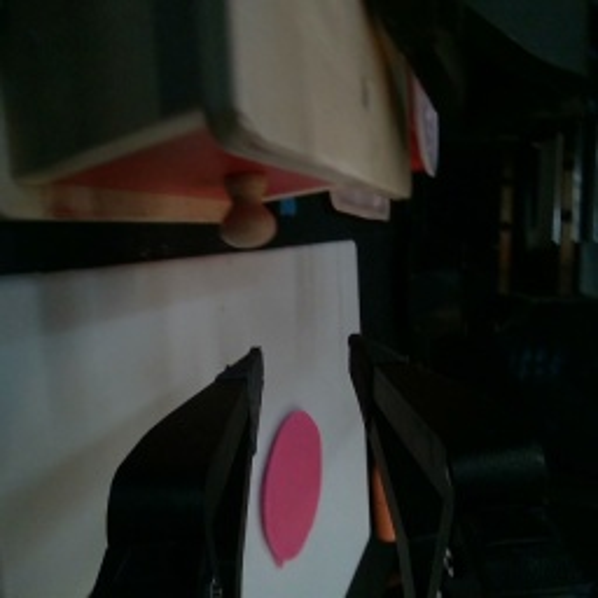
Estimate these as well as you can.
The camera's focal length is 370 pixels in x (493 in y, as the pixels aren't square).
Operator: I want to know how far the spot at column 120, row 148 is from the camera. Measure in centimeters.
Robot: 8.7 cm
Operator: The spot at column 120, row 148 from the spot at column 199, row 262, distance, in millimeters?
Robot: 94 mm
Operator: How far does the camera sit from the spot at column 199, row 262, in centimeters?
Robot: 18.0 cm
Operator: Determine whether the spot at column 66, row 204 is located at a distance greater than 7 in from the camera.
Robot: nope
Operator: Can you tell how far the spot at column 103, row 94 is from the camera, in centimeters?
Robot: 8.5 cm
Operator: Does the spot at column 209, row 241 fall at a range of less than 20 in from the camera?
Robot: yep
